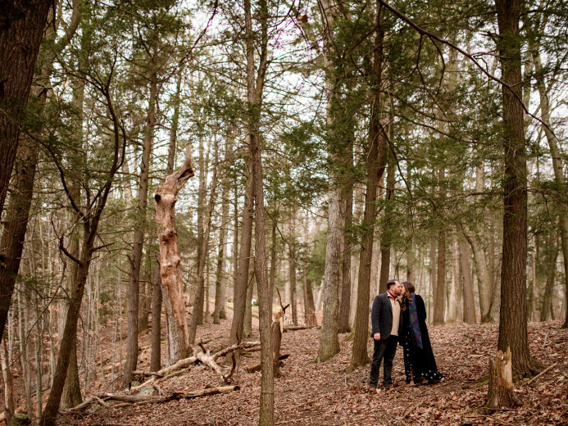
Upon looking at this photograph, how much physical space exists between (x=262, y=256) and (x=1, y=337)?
16.9ft

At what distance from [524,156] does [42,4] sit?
6242mm

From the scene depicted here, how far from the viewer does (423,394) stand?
236 inches

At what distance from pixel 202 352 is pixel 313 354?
3.18 metres

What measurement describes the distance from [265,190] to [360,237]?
118 inches

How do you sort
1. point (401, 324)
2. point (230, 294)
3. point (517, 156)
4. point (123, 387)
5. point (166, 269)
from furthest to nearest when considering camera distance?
point (230, 294) > point (123, 387) > point (166, 269) > point (401, 324) > point (517, 156)

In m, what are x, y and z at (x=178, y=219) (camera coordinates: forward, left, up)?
(18.40, 4.91, -0.29)

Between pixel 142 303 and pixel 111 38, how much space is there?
20990 millimetres

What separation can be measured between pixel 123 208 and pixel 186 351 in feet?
15.1

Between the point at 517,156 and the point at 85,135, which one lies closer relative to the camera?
the point at 517,156

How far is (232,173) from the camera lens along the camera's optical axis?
12663mm

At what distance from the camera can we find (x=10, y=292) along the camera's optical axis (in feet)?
22.2

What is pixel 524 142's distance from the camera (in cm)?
555

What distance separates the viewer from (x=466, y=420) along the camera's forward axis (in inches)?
179

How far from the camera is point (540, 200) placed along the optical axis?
20.7 ft

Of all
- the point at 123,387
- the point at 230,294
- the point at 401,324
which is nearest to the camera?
the point at 401,324

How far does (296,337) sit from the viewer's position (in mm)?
15376

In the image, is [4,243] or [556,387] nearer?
[556,387]

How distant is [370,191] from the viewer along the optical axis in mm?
8619

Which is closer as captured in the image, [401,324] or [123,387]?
[401,324]

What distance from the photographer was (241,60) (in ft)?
31.5

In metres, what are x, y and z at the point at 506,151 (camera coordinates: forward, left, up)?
(5.68, -3.20, 0.88)

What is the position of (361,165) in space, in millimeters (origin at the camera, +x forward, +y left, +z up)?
(8494, -1671, 1028)
